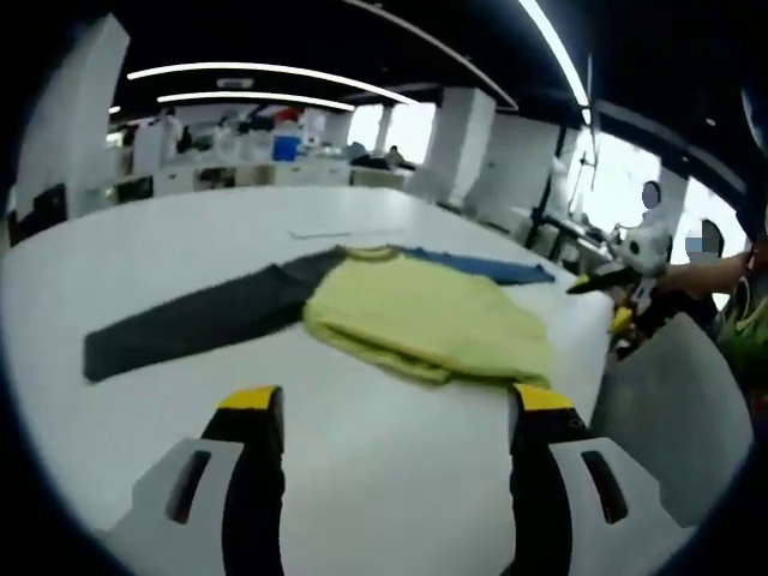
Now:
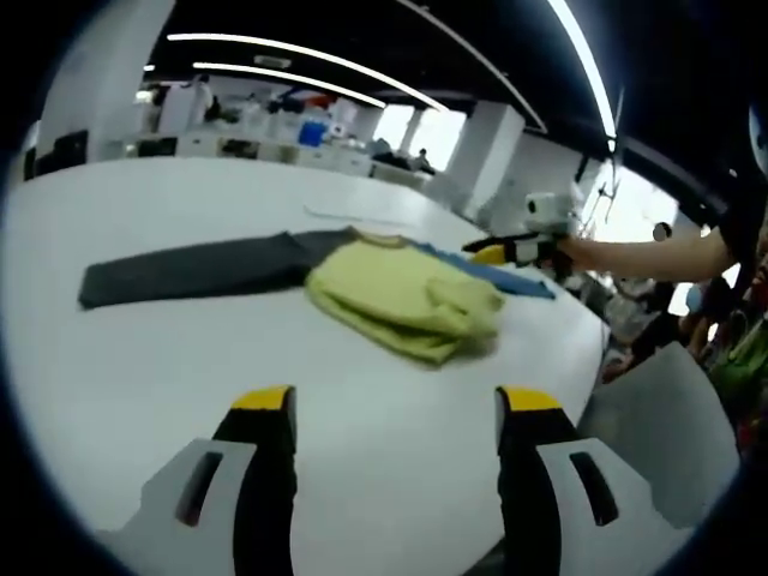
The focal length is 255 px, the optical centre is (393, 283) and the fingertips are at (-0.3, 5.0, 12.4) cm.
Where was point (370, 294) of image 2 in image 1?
[369, 317]
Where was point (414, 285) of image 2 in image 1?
[411, 297]
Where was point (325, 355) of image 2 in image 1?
[334, 390]
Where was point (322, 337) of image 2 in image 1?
[328, 372]
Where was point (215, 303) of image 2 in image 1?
[216, 354]
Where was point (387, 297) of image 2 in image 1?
[386, 317]
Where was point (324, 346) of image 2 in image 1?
[332, 380]
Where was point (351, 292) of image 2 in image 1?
[349, 318]
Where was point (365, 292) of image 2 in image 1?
[364, 316]
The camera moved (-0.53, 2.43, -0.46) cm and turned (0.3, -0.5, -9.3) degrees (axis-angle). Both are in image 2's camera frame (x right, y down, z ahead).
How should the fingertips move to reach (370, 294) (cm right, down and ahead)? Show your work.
Match in image 1: (369, 317)
Lens distortion: small
Without the rotation = (369, 317) rotated by (-0.3, 0.5, 9.3) degrees = (366, 314)
Parallax in y = 314 − 294 = 20 px
Pixels from centre = 314 − 283 = 31 px
Depth = (focal length × move down − pixels from centre × move ahead) ÷ parallax = (255 × 2.43 − 31 × (-0.46)) ÷ 20 = (619.65 − (-14.26)) ÷ 20 = 633.91 ÷ 20 = 31.7 cm
Right of the camera = (x − centre x) × depth ÷ focal length = (370 − 393) × 31.7 ÷ 255 = -2.9 cm
Down from the camera = (y − centre y) × depth ÷ focal length = (294 − 283) × 31.7 ÷ 255 = 1.4 cm
Offset = (right, down, depth) − fingertips = (-2.9, 1.4, 31.7) − (-0.3, 5.0, 12.4) = (-2.6, -3.6, 19.3) cm
Between the fingers? no
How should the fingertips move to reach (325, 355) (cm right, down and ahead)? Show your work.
Match in image 1: (334, 390)
Lens distortion: too large to triangulate
Depth by eye ≈ 21.6 cm
Right of the camera ≈ -6.1 cm
Down from the camera ≈ 6.4 cm
Offset = (right, down, depth) − fingertips = (-6.1, 6.4, 21.6) − (-0.3, 5.0, 12.4) = (-5.8, 1.4, 9.2) cm
Between the fingers? no
